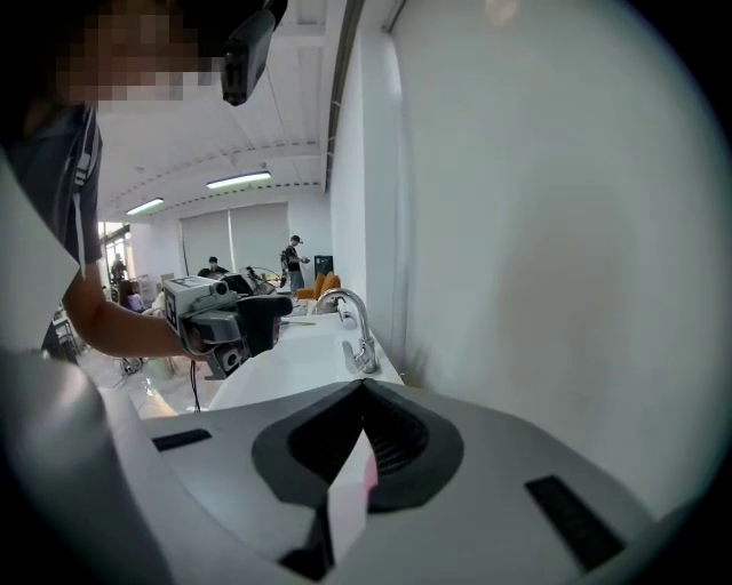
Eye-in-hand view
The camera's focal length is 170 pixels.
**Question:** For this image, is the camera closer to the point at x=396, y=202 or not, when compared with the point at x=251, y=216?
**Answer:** yes

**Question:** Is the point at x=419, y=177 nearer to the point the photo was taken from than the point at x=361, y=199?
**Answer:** yes

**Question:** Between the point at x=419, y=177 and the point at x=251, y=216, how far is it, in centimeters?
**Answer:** 404.9

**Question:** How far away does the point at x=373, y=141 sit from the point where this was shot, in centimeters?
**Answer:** 55.2

